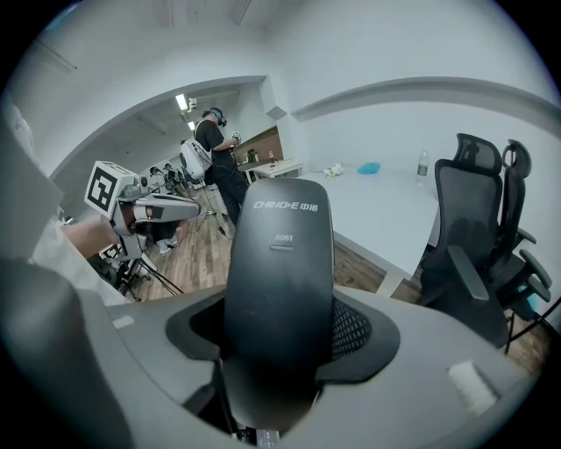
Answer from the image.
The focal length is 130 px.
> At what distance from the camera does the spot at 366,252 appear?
Approx. 14.1 in.
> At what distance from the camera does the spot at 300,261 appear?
Approx. 3.3 in.
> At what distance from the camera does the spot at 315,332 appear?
Approx. 2.8 in.
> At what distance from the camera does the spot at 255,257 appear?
Approx. 3.3 in.
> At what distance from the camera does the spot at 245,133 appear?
Approx. 130.0 in.
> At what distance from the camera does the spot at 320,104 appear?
Approx. 49.8 in.
